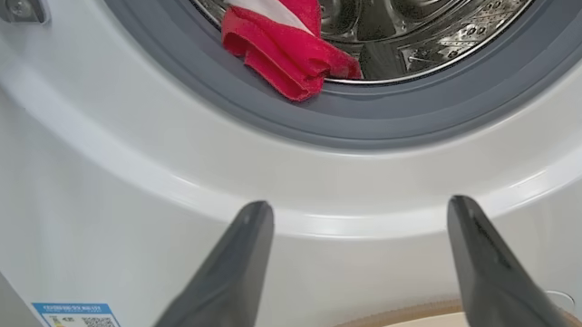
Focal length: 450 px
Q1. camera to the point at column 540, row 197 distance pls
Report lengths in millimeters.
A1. 314 millimetres.

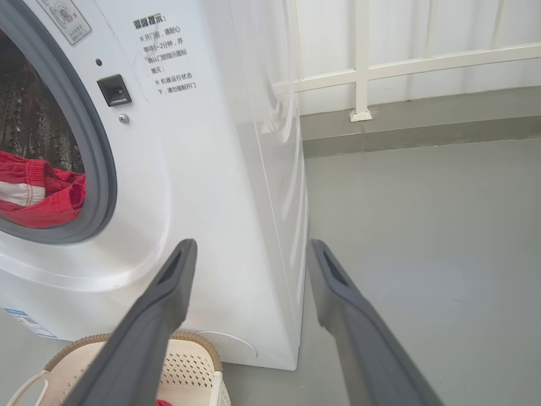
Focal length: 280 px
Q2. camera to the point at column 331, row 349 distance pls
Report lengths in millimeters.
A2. 457 millimetres.

